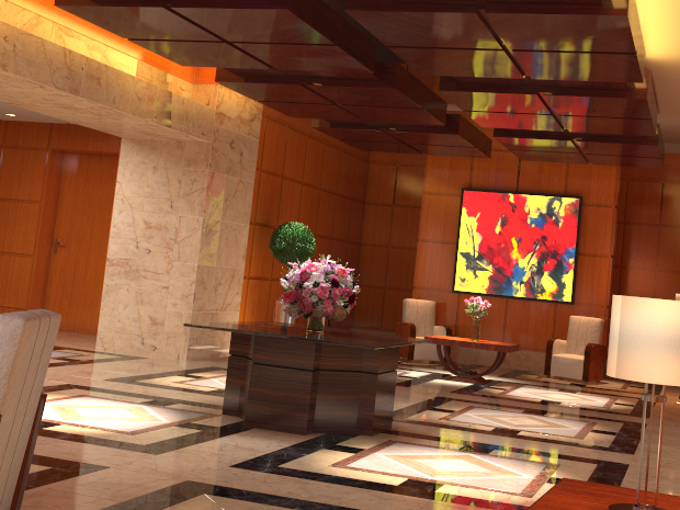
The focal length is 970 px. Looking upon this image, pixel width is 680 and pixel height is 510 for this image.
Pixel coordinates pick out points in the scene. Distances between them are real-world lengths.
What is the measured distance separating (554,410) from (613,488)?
7006 millimetres

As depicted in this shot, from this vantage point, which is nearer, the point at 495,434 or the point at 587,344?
the point at 495,434

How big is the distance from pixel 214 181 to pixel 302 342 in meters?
5.38

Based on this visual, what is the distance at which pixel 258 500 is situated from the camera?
5.36 metres

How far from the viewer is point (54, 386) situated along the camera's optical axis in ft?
29.7

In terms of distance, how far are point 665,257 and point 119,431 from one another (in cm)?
1233

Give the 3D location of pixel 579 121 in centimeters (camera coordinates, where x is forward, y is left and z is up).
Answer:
(1101, -277, 155)

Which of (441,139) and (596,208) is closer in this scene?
(441,139)

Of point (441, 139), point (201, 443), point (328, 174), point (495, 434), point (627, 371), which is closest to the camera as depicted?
point (627, 371)

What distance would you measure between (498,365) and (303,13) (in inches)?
264

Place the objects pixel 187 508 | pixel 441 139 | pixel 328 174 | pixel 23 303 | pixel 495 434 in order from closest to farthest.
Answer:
1. pixel 187 508
2. pixel 495 434
3. pixel 441 139
4. pixel 23 303
5. pixel 328 174

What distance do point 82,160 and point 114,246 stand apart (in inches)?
110

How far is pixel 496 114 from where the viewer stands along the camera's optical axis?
11.2 m

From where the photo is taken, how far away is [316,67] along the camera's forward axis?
9708 millimetres

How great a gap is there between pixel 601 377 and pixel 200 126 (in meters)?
7.03

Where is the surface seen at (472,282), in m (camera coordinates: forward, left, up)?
(15.86, -2.17, -0.45)

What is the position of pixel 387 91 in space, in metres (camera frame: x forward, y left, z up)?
(10.54, -0.52, 1.79)

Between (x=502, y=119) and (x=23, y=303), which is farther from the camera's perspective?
(x=23, y=303)

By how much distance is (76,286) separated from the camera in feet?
49.1

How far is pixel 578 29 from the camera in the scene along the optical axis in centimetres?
720

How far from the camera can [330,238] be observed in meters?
17.5

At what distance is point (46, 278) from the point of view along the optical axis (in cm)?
1510

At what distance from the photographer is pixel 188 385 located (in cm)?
995
